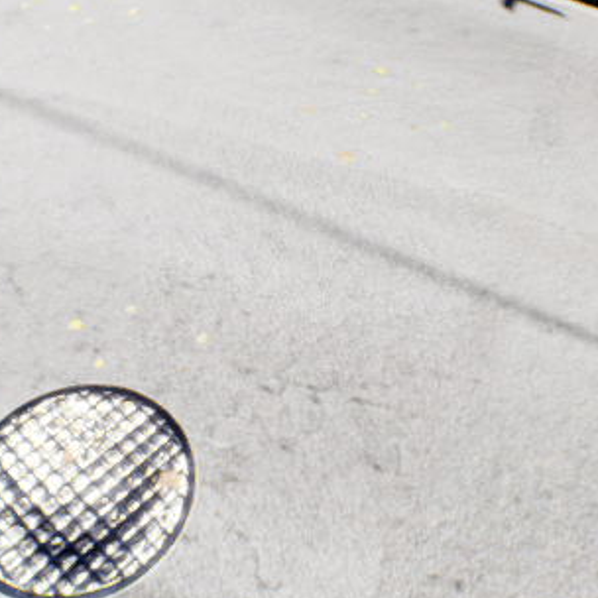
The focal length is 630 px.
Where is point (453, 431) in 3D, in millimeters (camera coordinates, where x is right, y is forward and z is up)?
(916, 3697, -784)

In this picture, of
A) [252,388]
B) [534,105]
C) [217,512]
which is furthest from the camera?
[534,105]

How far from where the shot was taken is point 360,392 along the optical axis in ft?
12.5

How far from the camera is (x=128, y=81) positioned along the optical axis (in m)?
5.46

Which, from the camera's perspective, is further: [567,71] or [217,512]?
[567,71]

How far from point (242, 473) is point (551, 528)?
66.9 inches

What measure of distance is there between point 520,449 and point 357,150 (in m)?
2.77

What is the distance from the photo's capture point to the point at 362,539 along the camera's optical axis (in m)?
3.26

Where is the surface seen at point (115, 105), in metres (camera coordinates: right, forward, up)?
(-1.51, 5.23, 1.60)

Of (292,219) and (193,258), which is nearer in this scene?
(193,258)

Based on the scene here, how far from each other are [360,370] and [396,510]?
88 cm

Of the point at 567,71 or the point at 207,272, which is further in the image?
the point at 567,71

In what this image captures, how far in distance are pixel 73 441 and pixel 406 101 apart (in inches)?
164

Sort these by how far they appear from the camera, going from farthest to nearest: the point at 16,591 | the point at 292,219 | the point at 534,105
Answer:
the point at 534,105, the point at 292,219, the point at 16,591

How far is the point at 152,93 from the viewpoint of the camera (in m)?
5.39

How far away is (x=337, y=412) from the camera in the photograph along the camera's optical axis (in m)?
3.70

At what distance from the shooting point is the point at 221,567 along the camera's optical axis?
3097mm

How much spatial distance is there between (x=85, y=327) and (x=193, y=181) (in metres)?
1.48

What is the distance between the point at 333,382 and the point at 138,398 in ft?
3.74

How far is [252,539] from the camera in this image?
3195mm

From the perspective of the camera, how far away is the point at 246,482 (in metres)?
3.38

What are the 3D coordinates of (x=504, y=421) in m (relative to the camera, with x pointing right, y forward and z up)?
(1.25, 3.78, -0.74)

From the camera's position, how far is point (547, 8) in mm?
7453
